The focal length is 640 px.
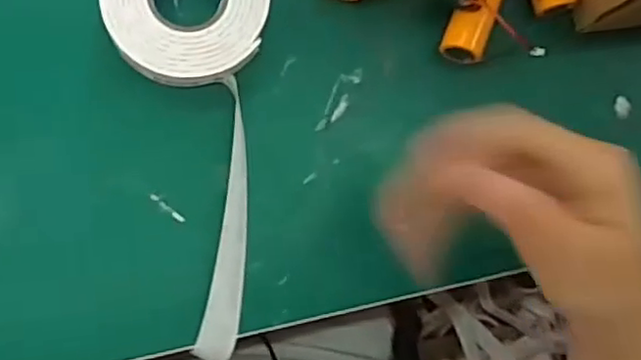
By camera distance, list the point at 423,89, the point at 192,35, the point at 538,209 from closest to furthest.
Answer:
the point at 538,209 < the point at 192,35 < the point at 423,89

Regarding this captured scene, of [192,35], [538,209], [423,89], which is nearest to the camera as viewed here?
[538,209]

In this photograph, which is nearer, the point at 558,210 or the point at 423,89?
the point at 558,210

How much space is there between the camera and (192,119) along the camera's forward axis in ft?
1.330

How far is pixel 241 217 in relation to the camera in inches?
13.22

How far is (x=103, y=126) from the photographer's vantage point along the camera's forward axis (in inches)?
15.97

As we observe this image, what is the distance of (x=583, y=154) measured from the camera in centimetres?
26.5

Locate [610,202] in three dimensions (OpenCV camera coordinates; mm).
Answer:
(107, 7, 270)

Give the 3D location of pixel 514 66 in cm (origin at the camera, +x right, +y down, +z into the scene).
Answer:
(10.5, -6.5, 37.7)

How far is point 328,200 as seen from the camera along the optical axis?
0.353 m

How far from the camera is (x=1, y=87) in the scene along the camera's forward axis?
394 mm

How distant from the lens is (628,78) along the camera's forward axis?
390 mm

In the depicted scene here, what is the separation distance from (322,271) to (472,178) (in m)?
0.109

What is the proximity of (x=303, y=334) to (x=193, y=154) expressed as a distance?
237 mm

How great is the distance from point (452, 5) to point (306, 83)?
91 millimetres

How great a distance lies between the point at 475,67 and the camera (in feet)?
1.214

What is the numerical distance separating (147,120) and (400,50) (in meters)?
0.165

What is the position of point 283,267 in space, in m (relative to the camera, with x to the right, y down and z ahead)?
(-0.021, 0.045, 0.344)

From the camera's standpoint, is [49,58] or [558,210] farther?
[49,58]

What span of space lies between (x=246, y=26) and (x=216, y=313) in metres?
0.148

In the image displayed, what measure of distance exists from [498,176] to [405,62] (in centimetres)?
12.1

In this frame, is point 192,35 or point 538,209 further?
point 192,35

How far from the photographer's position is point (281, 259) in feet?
1.127
